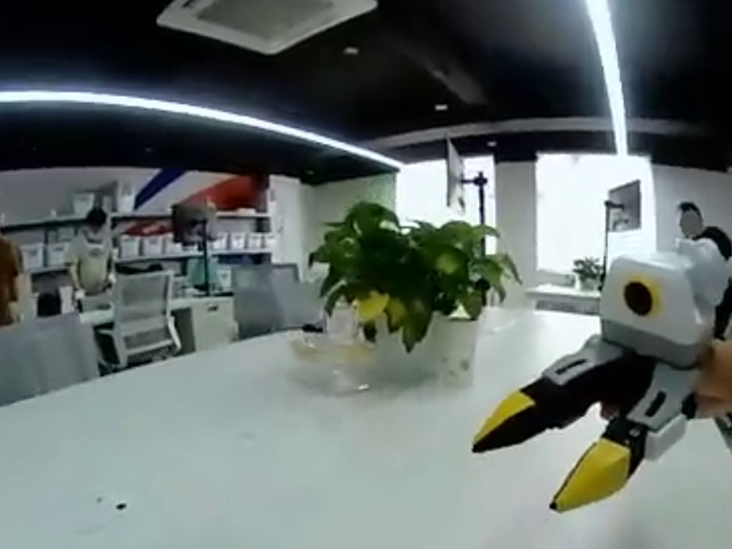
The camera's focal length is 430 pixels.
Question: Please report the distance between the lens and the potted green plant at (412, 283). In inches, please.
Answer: ~27.9 inches

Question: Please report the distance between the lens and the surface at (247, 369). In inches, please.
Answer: ~34.9 inches

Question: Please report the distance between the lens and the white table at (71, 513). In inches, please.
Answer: ~12.0 inches

